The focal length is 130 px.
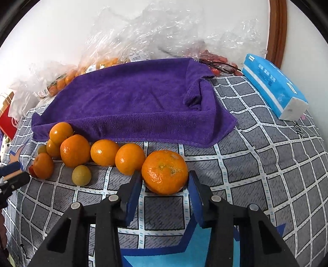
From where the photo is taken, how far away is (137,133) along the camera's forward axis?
0.15 metres

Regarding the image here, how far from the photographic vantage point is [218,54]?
0.31 meters

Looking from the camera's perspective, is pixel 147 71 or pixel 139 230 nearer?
pixel 139 230

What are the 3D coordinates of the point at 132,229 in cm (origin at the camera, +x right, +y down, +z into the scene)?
(-2.9, 8.8, 9.4)

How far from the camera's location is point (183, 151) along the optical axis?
14.3cm

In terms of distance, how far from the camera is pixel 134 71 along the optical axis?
0.29 meters

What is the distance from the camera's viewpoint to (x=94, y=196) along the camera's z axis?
11.6cm

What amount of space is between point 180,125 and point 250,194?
105 millimetres

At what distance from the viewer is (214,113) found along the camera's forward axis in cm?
13.4

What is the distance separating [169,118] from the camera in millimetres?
139

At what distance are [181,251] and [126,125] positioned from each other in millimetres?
141

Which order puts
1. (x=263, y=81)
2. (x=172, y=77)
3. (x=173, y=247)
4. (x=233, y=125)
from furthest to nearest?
(x=172, y=77) → (x=263, y=81) → (x=233, y=125) → (x=173, y=247)

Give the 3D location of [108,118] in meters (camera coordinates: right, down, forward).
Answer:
(-0.066, -0.018, 0.145)

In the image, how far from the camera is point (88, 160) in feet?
0.46

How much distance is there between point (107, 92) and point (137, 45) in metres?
0.15

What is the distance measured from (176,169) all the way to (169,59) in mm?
262

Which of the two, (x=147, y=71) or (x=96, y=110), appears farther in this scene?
(x=147, y=71)

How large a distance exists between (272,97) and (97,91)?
0.36m

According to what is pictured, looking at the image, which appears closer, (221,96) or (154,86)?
(221,96)

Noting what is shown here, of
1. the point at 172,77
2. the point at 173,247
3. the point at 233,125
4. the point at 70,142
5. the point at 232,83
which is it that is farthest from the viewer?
the point at 172,77

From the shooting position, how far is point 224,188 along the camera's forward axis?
10.8cm

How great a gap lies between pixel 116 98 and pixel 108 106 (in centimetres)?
2.5

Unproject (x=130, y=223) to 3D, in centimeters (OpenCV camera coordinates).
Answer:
(-3.1, 8.3, 9.8)
